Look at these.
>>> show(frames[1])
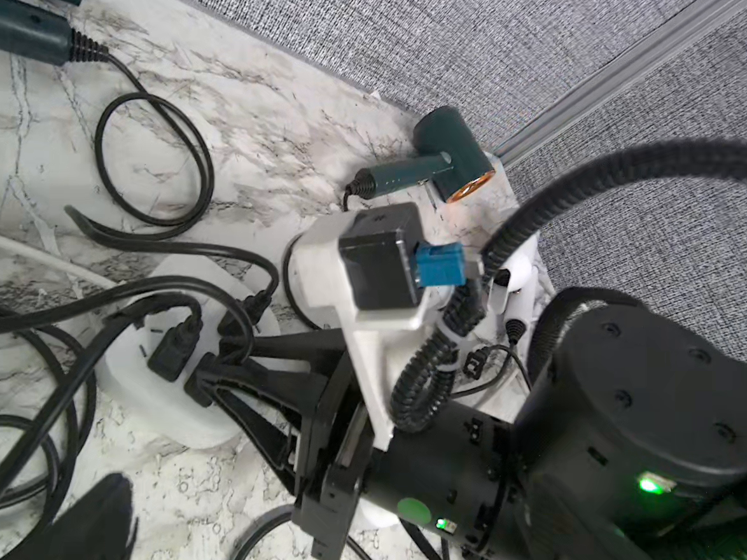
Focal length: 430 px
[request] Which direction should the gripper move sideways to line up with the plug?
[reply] left
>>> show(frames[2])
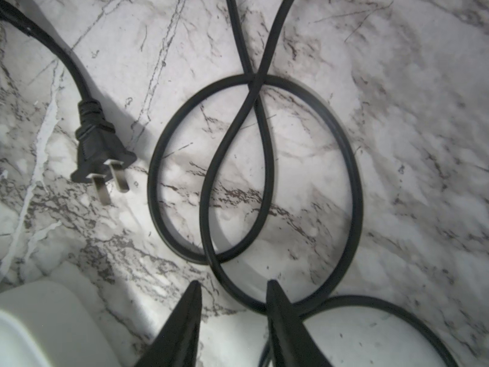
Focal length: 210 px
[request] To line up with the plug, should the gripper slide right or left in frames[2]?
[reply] left
